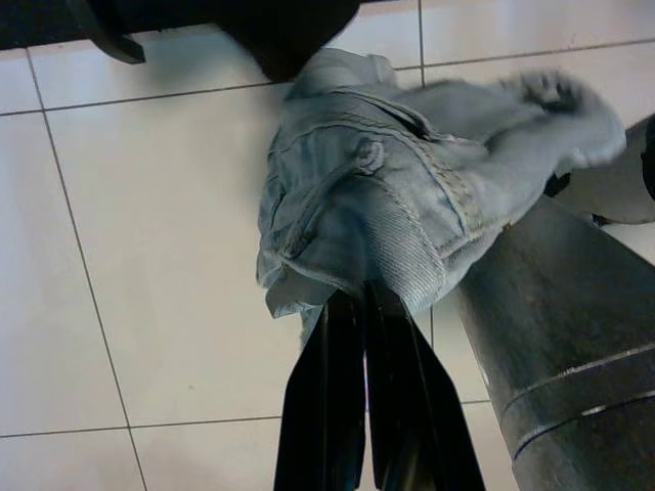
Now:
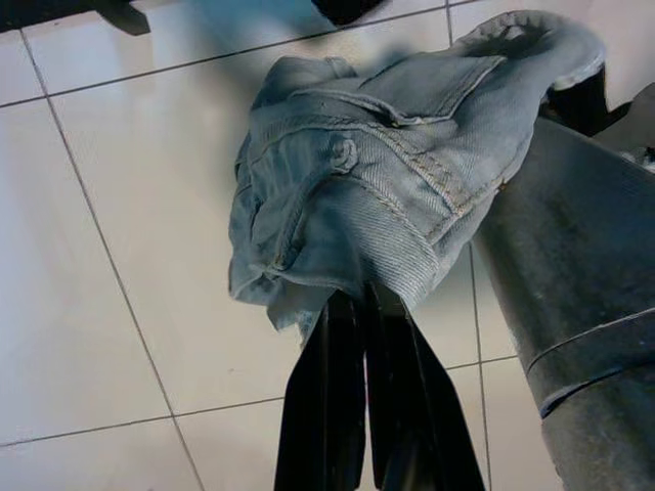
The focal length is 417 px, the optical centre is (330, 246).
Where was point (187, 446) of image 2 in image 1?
[140, 459]
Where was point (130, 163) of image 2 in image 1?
[113, 179]
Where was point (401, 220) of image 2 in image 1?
moved
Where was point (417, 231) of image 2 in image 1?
moved
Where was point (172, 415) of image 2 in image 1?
[128, 426]
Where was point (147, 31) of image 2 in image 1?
[142, 61]
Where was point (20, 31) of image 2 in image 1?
[26, 49]
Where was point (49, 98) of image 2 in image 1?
[45, 112]
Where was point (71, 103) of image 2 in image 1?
[64, 119]
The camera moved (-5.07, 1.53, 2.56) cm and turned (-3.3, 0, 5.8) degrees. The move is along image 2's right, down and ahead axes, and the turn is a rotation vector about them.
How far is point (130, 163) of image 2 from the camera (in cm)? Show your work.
Match in image 1: (113, 179)
Lens distortion: small
Corrected for the turn = (113, 179) rotated by (3.3, 0, -5.8) degrees = (104, 177)
Parallax in x = 104 - 130 = -26 px
Pixels from centre = 104 - 330 = -226 px
Depth = (focal length · move right - pixels from centre · move ahead) / parallax = (417 · (-5.07) - (-226) · 2.56) / (-26) = (-2114.19 - (-578.56)) / (-26) = -1535.63 / (-26) = 59.1 cm
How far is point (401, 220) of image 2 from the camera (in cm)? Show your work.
Match in image 1: it moved, so can't triangulate
Estimated depth ≈ 14.2 cm
